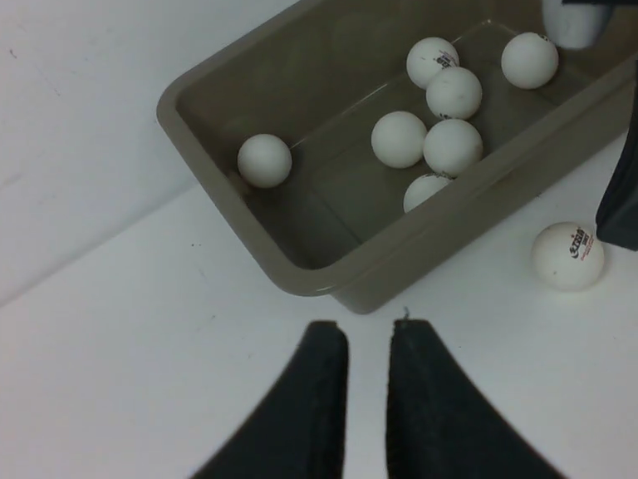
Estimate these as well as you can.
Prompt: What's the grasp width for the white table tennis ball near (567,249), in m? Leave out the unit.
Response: 0.039

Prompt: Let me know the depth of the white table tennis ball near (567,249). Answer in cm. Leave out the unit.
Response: 41.7

